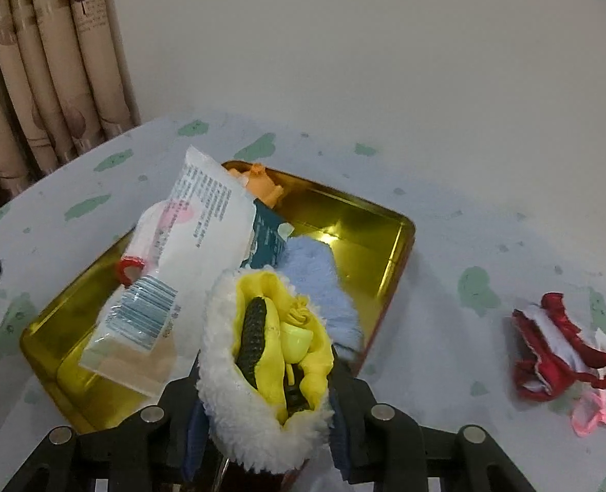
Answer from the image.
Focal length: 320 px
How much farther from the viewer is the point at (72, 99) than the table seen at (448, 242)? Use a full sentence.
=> Seen from the camera, the point at (72, 99) lies further off than the table seen at (448, 242) by about 9.7 inches.
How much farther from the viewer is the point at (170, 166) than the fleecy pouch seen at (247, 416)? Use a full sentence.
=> Seen from the camera, the point at (170, 166) lies further off than the fleecy pouch seen at (247, 416) by about 11.4 inches.
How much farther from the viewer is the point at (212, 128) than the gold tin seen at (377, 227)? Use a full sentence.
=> Seen from the camera, the point at (212, 128) lies further off than the gold tin seen at (377, 227) by about 7.6 inches.
